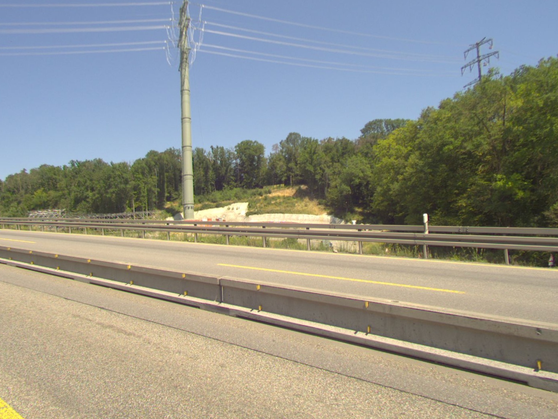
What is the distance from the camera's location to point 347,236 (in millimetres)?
13058

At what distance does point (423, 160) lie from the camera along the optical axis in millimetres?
59827

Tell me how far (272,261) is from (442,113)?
170ft

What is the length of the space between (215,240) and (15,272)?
935 cm

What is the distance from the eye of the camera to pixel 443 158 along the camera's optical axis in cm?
5738

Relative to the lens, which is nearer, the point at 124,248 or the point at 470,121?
the point at 124,248

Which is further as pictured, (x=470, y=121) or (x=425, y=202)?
(x=425, y=202)

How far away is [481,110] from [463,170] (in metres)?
8.71

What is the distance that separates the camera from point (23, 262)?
10.0 metres

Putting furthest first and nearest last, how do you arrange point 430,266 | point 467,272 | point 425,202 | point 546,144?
point 425,202 > point 546,144 > point 430,266 > point 467,272

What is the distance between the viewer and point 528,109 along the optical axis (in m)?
49.1

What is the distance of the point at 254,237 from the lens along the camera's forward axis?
15.5 m

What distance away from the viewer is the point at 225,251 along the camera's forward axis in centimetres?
1388

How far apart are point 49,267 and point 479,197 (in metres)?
64.3

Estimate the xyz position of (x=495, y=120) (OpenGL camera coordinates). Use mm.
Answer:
(30275, 12225, -58689)

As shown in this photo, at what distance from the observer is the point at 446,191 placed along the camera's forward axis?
5672 centimetres

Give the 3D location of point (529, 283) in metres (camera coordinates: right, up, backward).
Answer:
(4.60, -1.32, -7.81)

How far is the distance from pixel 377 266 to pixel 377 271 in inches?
37.0

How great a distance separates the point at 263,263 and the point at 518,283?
5693 millimetres

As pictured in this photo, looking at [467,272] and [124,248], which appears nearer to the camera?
[467,272]

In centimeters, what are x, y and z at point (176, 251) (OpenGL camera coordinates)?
(-364, -146, -1391)

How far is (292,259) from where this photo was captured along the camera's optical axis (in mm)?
11531

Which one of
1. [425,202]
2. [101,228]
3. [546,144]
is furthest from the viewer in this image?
[425,202]
